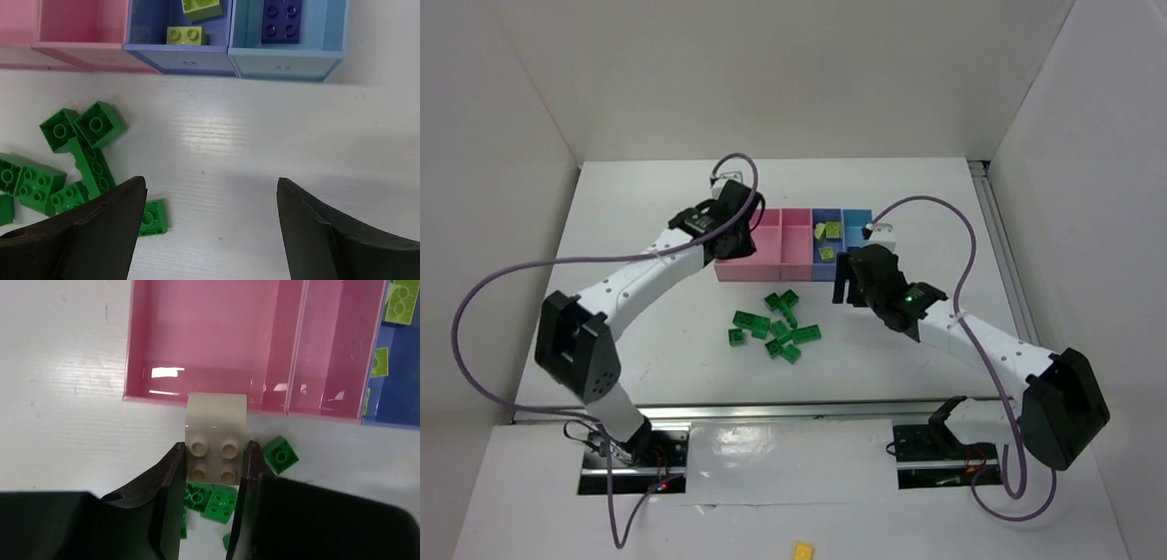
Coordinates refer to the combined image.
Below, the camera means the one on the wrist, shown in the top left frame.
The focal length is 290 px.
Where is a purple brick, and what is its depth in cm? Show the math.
Location: (283, 7)
Edges: (264, 7), (300, 9)
Size in the image = √((300 − 264)² + (9 − 7)²) = 36 px
True size ≈ 3.0 cm
Distance from the camera = focal length × true size ÷ size in the image = 290 × 3.0 ÷ 36 = 24.2 cm
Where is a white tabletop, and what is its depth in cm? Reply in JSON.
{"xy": [274, 142], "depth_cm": 25.5}
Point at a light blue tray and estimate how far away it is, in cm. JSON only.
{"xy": [288, 63], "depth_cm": 20.1}
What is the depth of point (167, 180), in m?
0.273
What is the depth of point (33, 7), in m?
0.292
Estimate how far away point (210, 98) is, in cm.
26.5
